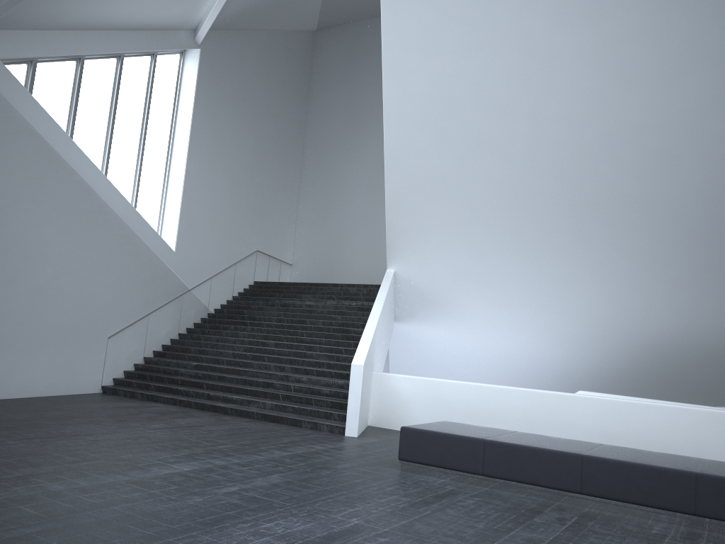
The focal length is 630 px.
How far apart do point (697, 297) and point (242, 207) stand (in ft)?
45.9

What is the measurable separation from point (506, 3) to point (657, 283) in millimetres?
6087

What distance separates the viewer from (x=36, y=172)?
12269 millimetres

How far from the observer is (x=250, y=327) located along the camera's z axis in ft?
56.3

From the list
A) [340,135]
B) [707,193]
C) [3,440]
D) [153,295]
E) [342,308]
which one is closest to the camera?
[3,440]

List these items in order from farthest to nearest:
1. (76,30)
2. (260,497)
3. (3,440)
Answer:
(76,30), (3,440), (260,497)

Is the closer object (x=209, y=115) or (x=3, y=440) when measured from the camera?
(x=3, y=440)

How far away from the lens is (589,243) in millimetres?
12546

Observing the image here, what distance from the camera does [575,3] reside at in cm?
957

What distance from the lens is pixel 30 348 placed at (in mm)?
12351

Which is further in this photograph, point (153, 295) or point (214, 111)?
point (214, 111)

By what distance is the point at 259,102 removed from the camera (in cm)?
2175

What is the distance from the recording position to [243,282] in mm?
21339

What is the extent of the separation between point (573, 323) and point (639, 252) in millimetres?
2887

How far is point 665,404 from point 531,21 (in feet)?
21.5

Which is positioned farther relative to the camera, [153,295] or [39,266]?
[153,295]

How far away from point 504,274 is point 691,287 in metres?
4.00

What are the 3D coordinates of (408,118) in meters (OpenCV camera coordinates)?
(0.95, -3.19, 13.05)

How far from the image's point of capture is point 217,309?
19364 millimetres

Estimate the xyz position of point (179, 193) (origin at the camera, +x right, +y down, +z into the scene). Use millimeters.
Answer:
(-5062, -2164, 17367)

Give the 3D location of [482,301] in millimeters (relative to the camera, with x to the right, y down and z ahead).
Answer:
(3006, 736, 15729)

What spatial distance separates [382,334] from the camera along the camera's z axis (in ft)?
48.3

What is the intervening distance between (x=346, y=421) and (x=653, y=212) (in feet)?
21.7
